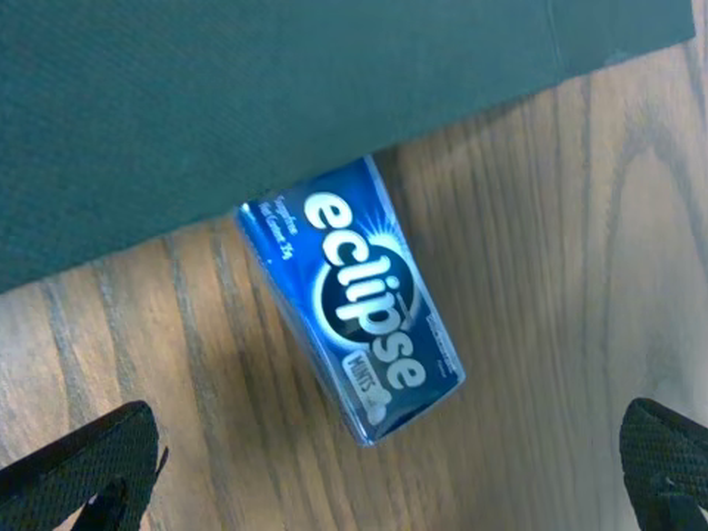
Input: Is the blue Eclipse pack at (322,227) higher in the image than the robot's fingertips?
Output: Yes
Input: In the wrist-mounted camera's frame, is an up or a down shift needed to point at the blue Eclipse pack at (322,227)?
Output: Up
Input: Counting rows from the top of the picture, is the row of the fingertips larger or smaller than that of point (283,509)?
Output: Smaller
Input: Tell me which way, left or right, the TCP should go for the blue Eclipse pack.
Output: Left
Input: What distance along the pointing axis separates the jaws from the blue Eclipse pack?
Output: 0.043 metres
